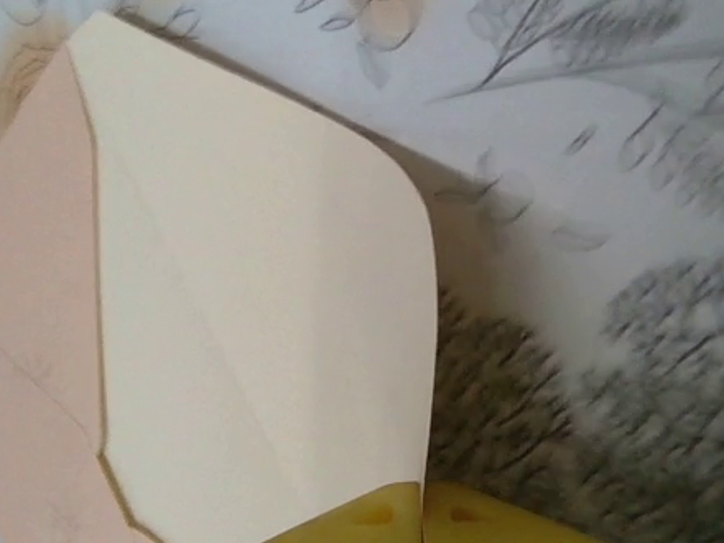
How much distance separates the camera from the surface at (468, 282)? Reply in plain English.
9.0 centimetres, roughly.
Distance of the surface at (706, 229) from the lens? Reply in plain English.
I'd say 7.0 centimetres.
depth check: the surface at (543, 61) beyond the surface at (362, 482)?
no
Taking 5 centimetres as the threshold, is the surface at (616, 69) beyond it from the camera?
yes
